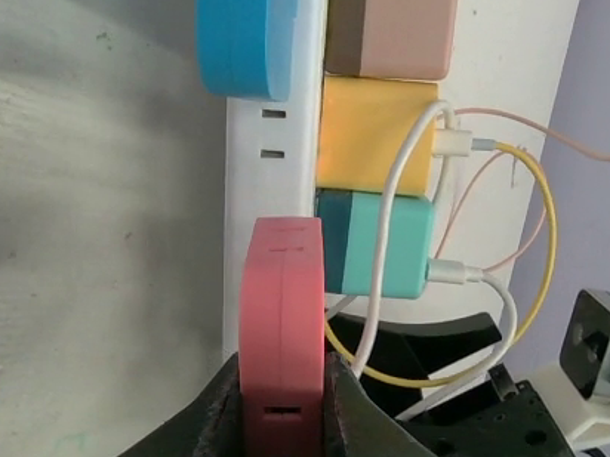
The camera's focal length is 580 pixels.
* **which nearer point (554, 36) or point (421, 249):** Point (421, 249)
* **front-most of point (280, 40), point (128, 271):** Point (280, 40)
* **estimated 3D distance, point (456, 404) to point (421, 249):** 7.9 cm
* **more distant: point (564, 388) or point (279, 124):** Point (564, 388)
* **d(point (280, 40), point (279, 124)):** 4.0 cm
